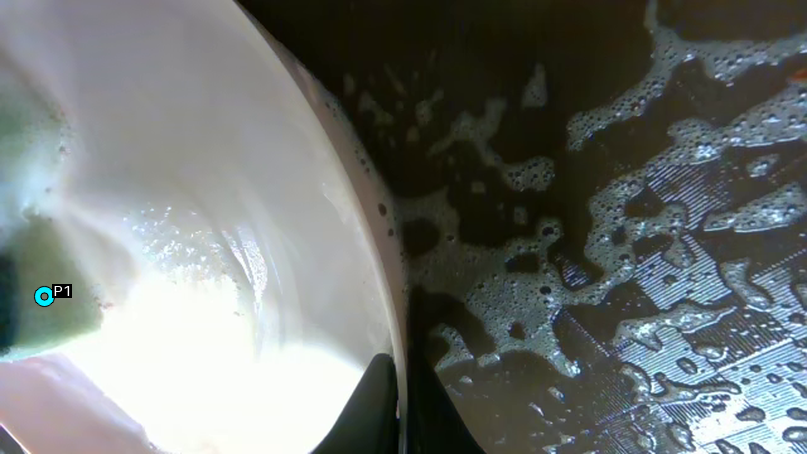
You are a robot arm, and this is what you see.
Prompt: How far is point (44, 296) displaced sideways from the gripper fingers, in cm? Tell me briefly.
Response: Roughly 11.8 centimetres to the left.

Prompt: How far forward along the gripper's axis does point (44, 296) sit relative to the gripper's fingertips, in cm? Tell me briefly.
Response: Looks like 4.0 centimetres.

